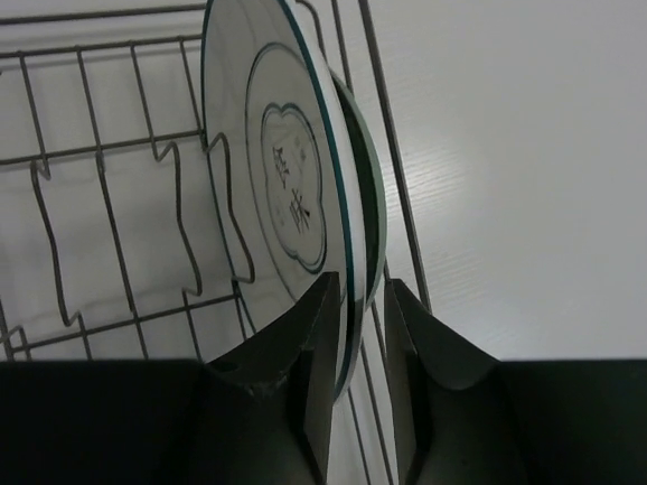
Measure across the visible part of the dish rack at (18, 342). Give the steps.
Actual size: about 18.8 cm
Opposite edges: (108, 41), (127, 328)
Size in the image = sqrt((127 - 108)^2 + (328 - 41)^2) = 288 px
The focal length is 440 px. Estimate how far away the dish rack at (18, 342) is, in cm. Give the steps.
Distance = focal length * actual size / size in the image = 440 * 18.8 / 288 = 28.7 cm
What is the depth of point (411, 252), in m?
0.342
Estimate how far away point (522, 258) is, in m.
0.367
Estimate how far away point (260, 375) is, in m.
0.069
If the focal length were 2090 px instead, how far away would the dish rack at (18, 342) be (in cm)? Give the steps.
Distance = focal length * actual size / size in the image = 2090 * 18.8 / 288 = 136.4 cm
